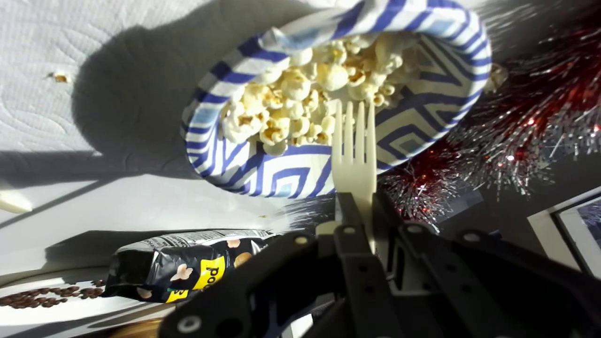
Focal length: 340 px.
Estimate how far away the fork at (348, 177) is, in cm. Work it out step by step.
Real span: about 2.1 cm
Edges: (333, 177), (375, 177)
Apparent span = 375 - 333 = 42 px
Depth = focal length * real span / apparent span = 340 * 2.1 / 42 = 17.0 cm
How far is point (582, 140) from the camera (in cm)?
21.1
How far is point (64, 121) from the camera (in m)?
0.168
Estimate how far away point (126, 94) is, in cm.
16.3
